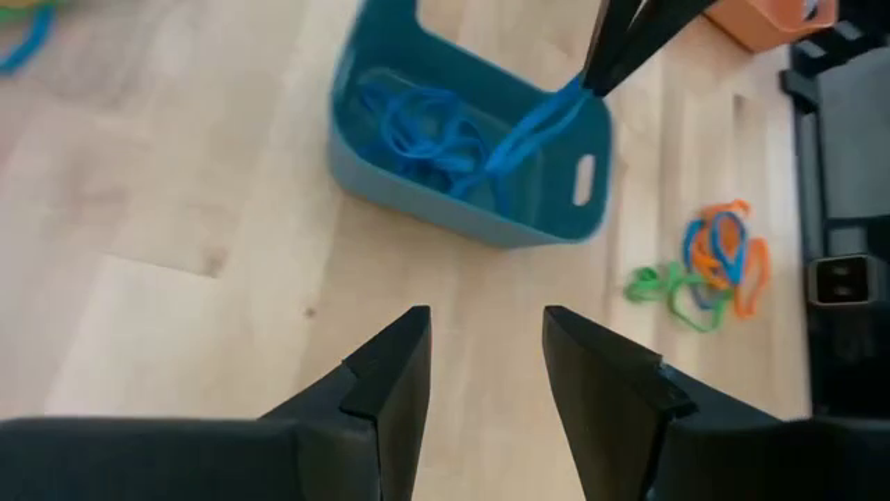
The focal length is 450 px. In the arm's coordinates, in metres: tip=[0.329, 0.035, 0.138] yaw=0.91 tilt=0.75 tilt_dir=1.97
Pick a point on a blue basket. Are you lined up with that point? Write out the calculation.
Blue basket: at (397, 54)
Where the gripper would land if it went straight down: (355, 364)
Offset right in the image ≈ 0.007 m
Offset up in the image ≈ 0.172 m
Image right, in the arm's axes = (cos(yaw), sin(yaw)) = (cos(0.91), sin(0.91)) = (0.614, 0.790)
Image up, in the arm's axes = (-sin(yaw), cos(yaw)) = (-0.790, 0.614)
Move = offset right * image right + offset up * image up = 0.007 * (0.614, 0.790) + 0.172 * (-0.790, 0.614) = (-0.132, 0.111) m
New position = tip + move = (0.329, 0.035) + (-0.132, 0.111) = (0.197, 0.146) m
Length of the move = sqrt((-0.132)^2 + 0.111^2) = 0.172 m
Lined up (within 0.02 m)? 0.172 >= 0.02, so no
